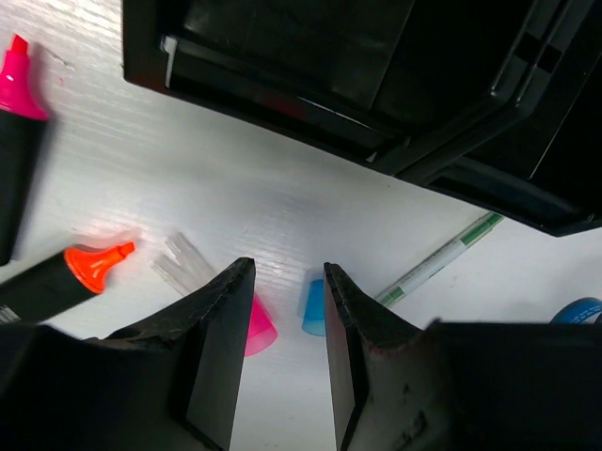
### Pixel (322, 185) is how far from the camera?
7.9 in

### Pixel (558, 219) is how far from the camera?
8.0 in

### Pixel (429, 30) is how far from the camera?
6.2 in

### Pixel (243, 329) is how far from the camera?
5.1 in

